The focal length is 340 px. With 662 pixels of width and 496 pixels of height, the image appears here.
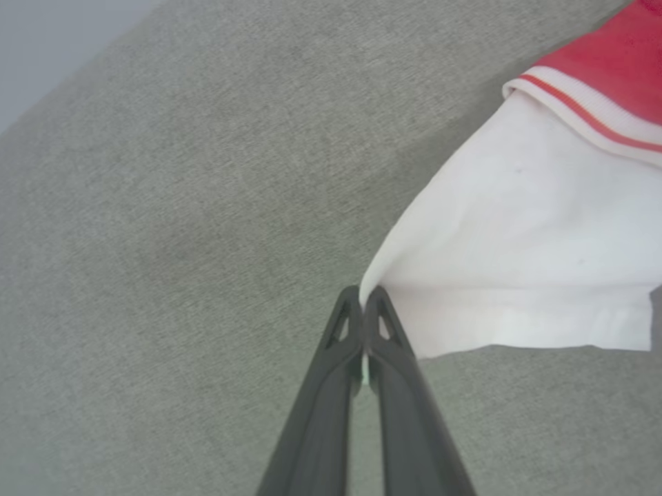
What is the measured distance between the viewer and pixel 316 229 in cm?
18.2

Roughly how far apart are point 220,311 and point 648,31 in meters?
0.249

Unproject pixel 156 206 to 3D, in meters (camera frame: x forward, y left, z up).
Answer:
(0.213, 0.104, 0.025)

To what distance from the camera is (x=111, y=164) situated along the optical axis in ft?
0.739

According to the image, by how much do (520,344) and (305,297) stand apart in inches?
4.18

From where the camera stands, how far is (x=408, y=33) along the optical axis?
172 mm

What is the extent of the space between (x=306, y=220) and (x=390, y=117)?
70mm

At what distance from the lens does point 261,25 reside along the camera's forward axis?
0.198 m

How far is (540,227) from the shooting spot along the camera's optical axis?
0.121 m

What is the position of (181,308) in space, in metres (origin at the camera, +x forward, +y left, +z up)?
(0.207, 0.086, -0.035)

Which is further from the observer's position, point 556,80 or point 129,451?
point 129,451

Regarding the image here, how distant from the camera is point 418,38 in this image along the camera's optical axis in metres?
0.170

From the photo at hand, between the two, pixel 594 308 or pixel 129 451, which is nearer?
pixel 594 308

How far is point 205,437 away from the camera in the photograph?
0.203m

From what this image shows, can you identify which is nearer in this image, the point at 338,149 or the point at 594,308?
the point at 594,308

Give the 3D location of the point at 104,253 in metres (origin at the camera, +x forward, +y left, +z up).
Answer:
(0.225, 0.141, -0.003)

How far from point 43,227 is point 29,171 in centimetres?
4.4

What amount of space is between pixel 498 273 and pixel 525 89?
8.0cm

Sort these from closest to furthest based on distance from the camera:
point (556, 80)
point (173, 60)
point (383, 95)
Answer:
point (556, 80) → point (383, 95) → point (173, 60)

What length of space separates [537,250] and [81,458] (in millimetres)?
298

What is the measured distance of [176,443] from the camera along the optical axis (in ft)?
0.686

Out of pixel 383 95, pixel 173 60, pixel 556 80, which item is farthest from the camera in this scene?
pixel 173 60

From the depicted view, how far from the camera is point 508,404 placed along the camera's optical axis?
0.509 ft
